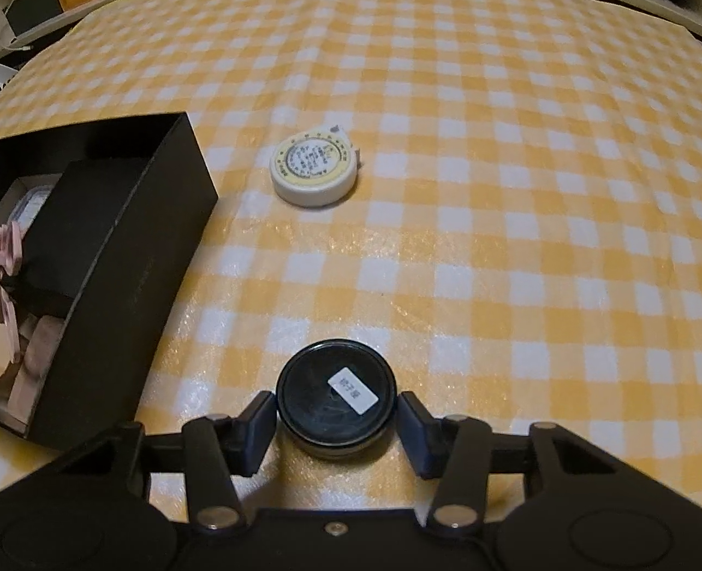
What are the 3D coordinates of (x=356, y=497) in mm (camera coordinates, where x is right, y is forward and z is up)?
(3, 152, -87)

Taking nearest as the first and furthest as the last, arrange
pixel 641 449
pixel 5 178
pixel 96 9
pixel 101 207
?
pixel 641 449
pixel 101 207
pixel 5 178
pixel 96 9

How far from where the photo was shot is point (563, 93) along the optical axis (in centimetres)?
26.6

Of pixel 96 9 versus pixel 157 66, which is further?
pixel 96 9

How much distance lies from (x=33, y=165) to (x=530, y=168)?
0.354 metres

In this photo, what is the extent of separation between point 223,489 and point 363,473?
108mm

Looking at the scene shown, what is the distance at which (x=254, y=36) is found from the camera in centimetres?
33.0

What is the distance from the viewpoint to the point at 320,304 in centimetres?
20.1

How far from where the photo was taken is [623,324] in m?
0.179

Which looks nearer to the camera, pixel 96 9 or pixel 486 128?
pixel 486 128

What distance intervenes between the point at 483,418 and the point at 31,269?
24.0 cm

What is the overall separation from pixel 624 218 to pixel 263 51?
31.6 centimetres

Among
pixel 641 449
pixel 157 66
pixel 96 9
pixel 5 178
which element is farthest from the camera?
pixel 96 9

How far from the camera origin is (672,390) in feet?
0.515

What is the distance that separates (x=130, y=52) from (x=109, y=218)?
0.302m

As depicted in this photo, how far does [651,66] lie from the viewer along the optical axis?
29.2 cm

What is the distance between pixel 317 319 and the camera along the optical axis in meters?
0.197

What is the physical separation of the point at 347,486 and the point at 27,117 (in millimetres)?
475

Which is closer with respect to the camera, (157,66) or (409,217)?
(409,217)

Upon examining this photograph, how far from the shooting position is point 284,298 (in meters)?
0.204

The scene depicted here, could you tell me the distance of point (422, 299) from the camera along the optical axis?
0.198 meters

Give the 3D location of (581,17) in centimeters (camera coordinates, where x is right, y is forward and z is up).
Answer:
(26.1, 33.0, 30.4)

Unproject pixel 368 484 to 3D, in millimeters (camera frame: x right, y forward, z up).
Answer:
(8, 155, -83)
